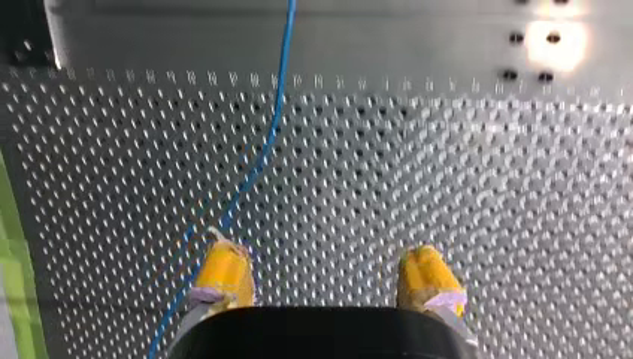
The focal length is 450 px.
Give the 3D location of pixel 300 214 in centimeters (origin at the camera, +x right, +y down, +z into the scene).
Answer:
(-1.8, 2.3, 46.2)

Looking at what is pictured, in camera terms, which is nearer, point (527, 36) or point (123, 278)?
point (527, 36)

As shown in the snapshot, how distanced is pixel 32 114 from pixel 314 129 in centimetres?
28.5

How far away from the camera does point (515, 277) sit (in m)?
0.463

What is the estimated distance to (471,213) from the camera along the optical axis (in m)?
0.442

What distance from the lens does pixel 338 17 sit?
0.387 meters

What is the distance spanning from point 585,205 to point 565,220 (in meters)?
0.023

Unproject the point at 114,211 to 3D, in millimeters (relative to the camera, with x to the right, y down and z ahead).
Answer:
(-220, 21, 486)

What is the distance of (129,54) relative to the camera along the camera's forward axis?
0.419 metres

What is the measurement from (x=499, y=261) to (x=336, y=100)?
9.10 inches

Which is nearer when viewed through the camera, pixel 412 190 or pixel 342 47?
pixel 342 47

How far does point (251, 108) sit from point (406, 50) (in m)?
0.151

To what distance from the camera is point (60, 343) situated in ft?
1.851

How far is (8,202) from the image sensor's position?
1.628ft

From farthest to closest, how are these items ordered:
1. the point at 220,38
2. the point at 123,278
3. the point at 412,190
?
1. the point at 123,278
2. the point at 412,190
3. the point at 220,38

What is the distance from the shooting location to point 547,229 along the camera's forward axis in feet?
1.444

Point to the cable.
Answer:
(270, 136)

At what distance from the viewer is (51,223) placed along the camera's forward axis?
1.639ft
